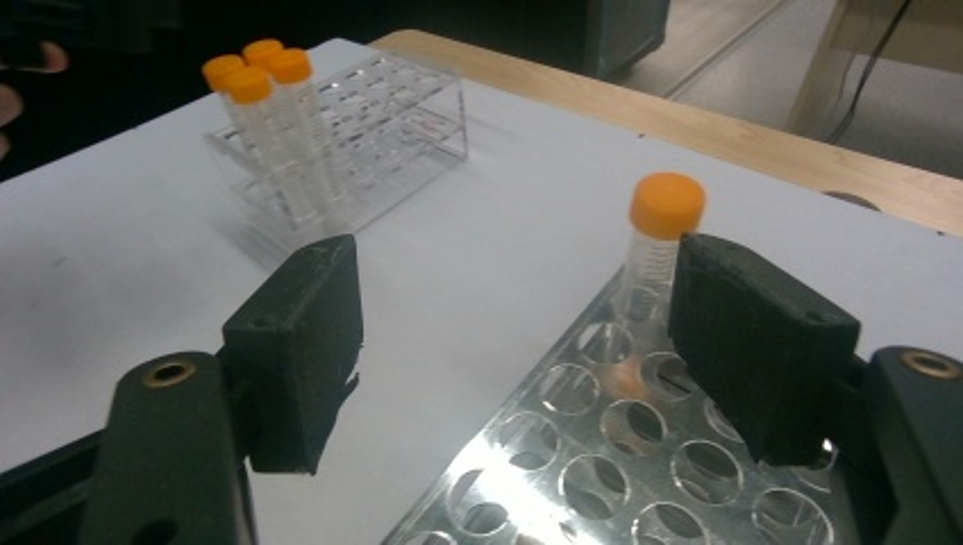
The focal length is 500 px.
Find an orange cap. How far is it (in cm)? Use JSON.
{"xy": [671, 194], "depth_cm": 14.7}
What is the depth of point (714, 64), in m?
1.982
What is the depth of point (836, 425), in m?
0.072
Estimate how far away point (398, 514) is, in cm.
21.4
